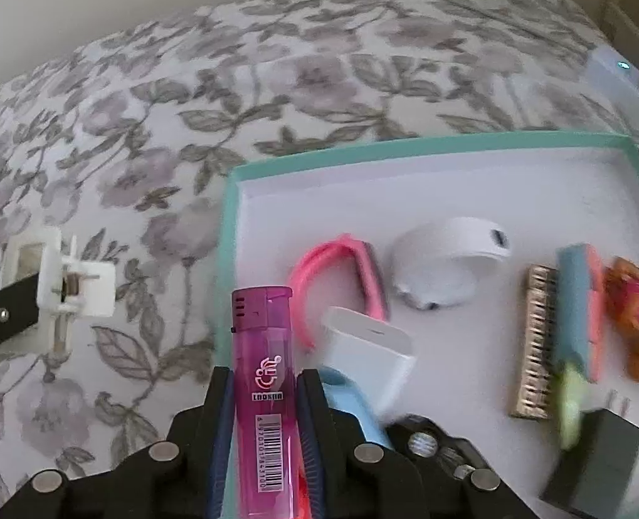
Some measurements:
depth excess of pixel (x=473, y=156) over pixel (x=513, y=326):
38 millimeters
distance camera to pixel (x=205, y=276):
234 millimeters
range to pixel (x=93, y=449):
190 millimeters
